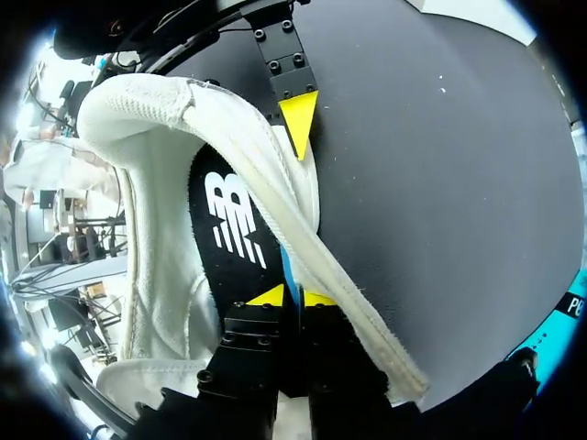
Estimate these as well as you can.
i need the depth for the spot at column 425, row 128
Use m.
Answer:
Close to 0.10 meters.
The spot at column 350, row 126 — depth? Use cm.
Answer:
It's about 12 centimeters away.
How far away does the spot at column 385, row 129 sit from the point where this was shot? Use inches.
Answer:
Close to 4 inches.
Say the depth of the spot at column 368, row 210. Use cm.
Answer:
Its depth is about 12 centimeters.
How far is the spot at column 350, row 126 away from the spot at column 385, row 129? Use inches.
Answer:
Roughly 1 inch in a straight line.
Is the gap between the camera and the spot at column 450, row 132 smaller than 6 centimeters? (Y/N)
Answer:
N
